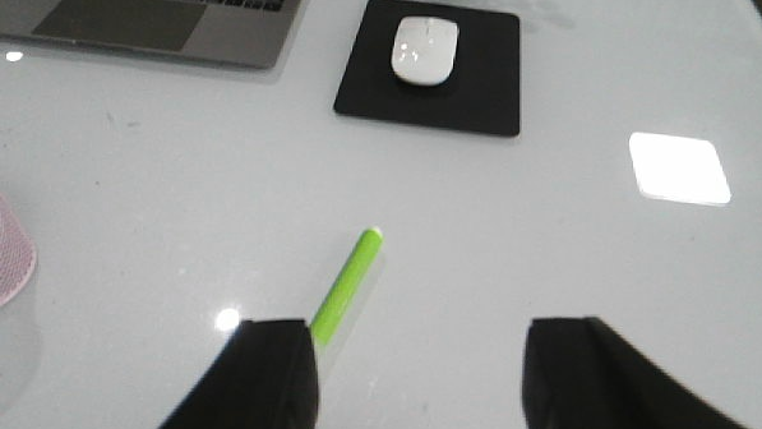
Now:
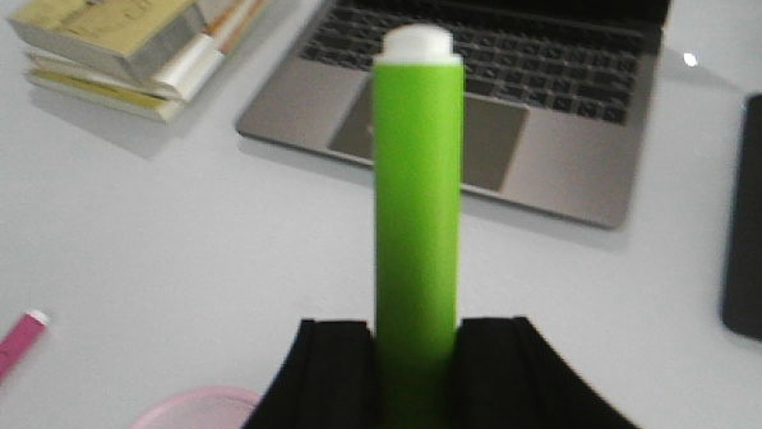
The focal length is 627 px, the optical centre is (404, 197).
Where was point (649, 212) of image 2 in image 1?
[294, 61]
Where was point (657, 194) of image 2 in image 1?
[302, 52]
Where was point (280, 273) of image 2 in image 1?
out of view
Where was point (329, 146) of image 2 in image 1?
[34, 32]
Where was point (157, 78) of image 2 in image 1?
out of view
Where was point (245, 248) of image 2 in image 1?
out of view
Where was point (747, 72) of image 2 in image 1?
out of view
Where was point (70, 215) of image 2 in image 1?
out of view
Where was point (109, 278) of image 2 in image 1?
out of view
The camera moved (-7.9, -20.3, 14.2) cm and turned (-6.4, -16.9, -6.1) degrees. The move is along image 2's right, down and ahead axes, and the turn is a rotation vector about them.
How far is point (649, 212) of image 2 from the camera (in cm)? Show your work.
In image 1: (294, 61)
Lens distortion: small
Without the rotation = (294, 61) rotated by (6.4, 16.9, 6.1) degrees = (499, -15)
Shift in y = -15 - 212 = -227 px
Pixels from centre = -15 - 197 = -212 px
Depth = (focal length * move down - pixels from centre * move ahead) / shift = (627 * (-20.3) - (-212) * 14.2) / (-227) = (-12728.1 - (-3010.4)) / (-227) = -9717.7 / (-227) = 42.8 cm
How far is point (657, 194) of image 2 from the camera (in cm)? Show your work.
In image 1: (302, 52)
Lens distortion: small
Without the rotation = (302, 52) rotated by (6.4, 16.9, 6.1) degrees = (508, -25)
Shift in y = -25 - 194 = -219 px
Pixels from centre = -25 - 197 = -222 px
Depth = (focal length * move down - pixels from centre * move ahead) / shift = (627 * (-20.3) - (-222) * 14.2) / (-219) = (-12728.1 - (-3152.4)) / (-219) = -9575.7 / (-219) = 43.7 cm
